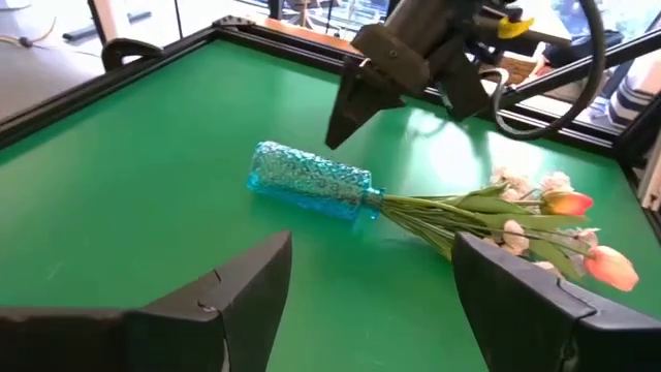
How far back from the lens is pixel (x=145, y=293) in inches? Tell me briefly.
That's 10.3 inches.

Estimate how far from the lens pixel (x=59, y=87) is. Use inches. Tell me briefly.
About 77.1 inches from the camera.

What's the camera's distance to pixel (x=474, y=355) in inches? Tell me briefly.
10.7 inches or so.

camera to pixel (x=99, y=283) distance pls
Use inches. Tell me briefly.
Its depth is about 10.3 inches.

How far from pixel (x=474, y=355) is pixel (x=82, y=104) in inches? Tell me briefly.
That's roughly 20.4 inches.

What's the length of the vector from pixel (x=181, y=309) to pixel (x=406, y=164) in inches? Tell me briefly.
I'd say 16.0 inches.

